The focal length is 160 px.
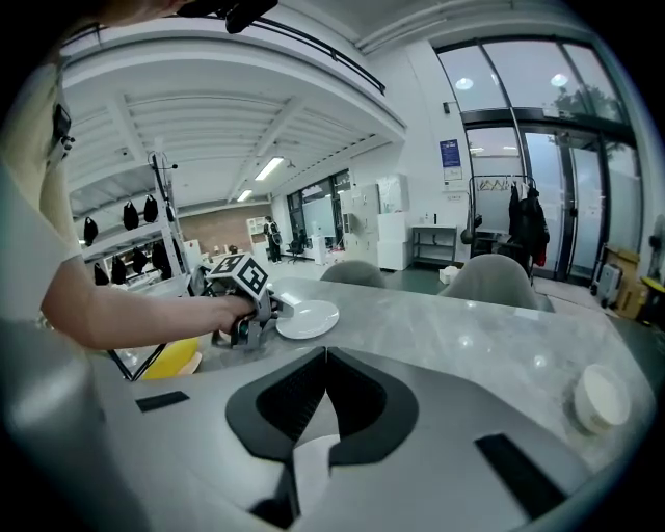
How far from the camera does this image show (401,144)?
2228 millimetres

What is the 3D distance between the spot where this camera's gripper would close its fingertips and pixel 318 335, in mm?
220

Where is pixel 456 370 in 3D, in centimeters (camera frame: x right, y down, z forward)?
(19.4, 15.2, 17.2)

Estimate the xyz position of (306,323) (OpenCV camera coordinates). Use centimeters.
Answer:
(-5.2, 12.5, 35.3)

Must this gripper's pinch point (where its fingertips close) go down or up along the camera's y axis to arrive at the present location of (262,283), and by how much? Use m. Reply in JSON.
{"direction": "up", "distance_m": 0.030}

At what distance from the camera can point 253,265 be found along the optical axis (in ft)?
0.845

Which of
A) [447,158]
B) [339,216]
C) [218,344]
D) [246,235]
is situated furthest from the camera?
[246,235]

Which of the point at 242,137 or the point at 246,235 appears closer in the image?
the point at 242,137

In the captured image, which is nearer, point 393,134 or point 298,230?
point 393,134

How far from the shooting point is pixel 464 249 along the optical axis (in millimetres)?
2013

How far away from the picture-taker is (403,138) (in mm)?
2118

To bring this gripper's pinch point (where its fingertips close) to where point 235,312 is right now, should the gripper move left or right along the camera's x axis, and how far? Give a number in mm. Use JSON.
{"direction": "left", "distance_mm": 148}

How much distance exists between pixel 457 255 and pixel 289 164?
11.796 feet

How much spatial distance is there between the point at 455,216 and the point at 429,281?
116.8 centimetres

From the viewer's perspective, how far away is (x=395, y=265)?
260.7 cm

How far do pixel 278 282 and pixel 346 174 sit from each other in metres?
3.866

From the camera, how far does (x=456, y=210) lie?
198.6 centimetres

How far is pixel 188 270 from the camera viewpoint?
111.6cm

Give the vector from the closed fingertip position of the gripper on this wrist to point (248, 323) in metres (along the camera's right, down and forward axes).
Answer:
(-0.130, 0.039, 0.138)

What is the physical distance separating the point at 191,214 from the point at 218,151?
9.255 feet

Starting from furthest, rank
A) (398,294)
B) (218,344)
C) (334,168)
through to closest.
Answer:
(334,168) > (398,294) > (218,344)

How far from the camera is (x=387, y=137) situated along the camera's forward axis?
2.113 metres

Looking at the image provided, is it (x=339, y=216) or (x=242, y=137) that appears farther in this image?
(x=339, y=216)

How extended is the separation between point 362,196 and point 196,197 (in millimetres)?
4565

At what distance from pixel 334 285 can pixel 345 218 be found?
288.3 centimetres

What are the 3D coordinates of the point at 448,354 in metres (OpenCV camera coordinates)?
(0.200, 0.141, 0.204)

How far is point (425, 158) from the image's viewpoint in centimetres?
204.7
